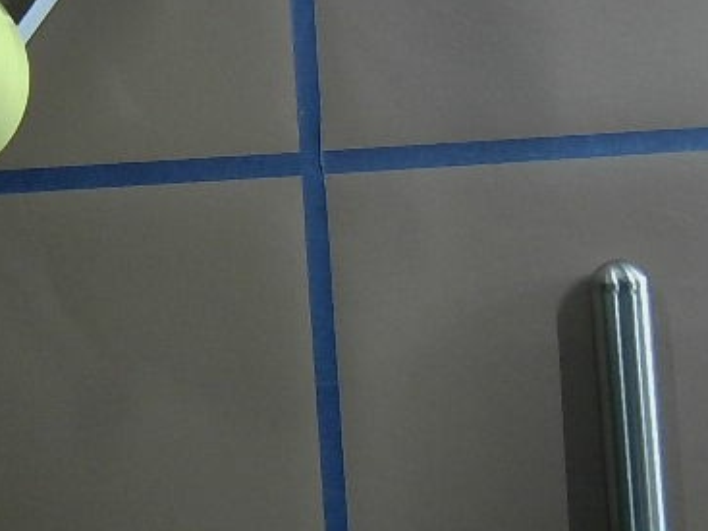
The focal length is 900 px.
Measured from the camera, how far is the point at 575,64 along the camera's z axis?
37.5cm

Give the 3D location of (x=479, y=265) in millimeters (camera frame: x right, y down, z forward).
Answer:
(53, 0, 378)

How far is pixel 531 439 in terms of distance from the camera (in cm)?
38.3

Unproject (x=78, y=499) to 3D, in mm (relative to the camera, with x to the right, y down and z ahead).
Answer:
(-115, 98, 378)

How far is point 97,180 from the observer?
14.66 inches

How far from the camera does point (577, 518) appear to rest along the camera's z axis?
38.5cm

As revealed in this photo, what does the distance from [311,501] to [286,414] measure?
0.126 ft

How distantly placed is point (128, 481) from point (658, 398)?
0.737 feet

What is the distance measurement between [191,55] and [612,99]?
0.580 ft

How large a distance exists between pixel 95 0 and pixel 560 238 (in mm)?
217

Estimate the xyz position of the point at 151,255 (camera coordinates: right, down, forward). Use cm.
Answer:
(-8.4, -0.4, 37.4)

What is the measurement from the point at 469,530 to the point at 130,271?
7.09 inches

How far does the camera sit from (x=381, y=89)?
0.373 m

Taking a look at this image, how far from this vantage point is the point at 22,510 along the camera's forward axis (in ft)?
1.240

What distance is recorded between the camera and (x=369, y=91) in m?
0.373

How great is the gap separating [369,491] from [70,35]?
0.745 ft

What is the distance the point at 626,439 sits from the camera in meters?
0.370

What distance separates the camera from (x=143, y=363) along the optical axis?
37.6 centimetres
